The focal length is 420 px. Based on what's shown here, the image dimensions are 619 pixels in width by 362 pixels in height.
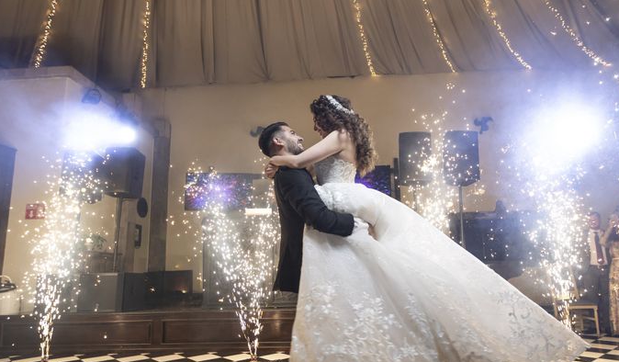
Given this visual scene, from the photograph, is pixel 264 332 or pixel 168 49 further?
pixel 168 49

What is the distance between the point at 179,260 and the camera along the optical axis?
6.21 m

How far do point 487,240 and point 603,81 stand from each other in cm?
266

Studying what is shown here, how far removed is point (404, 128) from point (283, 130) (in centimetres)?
493

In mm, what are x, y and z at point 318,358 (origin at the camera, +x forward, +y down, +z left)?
(1173, 494, -26)

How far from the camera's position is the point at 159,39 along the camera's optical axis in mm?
5452

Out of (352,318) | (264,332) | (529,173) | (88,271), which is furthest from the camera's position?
(529,173)

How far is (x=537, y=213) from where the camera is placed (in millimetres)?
5178

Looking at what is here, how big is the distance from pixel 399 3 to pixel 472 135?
71.3 inches

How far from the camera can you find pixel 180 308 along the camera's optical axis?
4.89 meters

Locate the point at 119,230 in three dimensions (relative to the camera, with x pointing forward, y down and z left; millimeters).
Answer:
(5508, 630, 2432)

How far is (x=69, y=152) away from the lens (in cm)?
489

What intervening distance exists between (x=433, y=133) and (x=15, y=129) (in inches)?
211

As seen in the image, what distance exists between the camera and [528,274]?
5606mm

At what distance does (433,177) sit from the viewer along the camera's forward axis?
19.2 ft

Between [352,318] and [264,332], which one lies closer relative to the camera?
[352,318]

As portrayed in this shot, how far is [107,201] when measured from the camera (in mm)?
5619

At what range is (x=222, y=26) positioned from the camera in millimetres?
5207

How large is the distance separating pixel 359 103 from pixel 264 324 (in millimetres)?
3592

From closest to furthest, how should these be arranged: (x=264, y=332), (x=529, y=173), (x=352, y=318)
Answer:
(x=352, y=318) < (x=264, y=332) < (x=529, y=173)

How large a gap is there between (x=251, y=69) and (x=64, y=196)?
2.89 meters

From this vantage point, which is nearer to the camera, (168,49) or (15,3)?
(15,3)

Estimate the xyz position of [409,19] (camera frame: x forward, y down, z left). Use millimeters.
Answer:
(4983, -1935, -1200)
